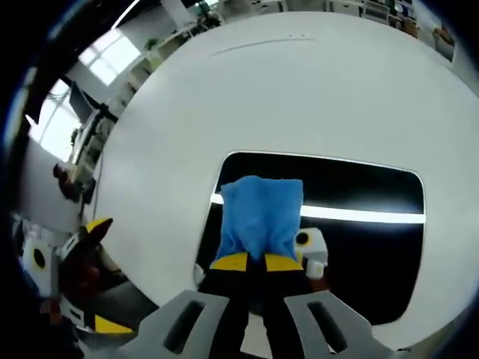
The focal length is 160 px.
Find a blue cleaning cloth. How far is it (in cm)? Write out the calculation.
Location: (262, 207)
Endpoints: (256, 260), (263, 178)
Apparent span = sqrt((263 - 256)^2 + (260 - 178)^2) = 82 px
Physical span: about 6.1 cm
Distance = focal length * physical span / apparent span = 160 * 6.1 / 82 = 11.9 cm
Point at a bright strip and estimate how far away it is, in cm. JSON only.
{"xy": [308, 211], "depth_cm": 13.1}
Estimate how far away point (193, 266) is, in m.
0.152
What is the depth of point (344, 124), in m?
0.151
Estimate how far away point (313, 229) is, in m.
0.124
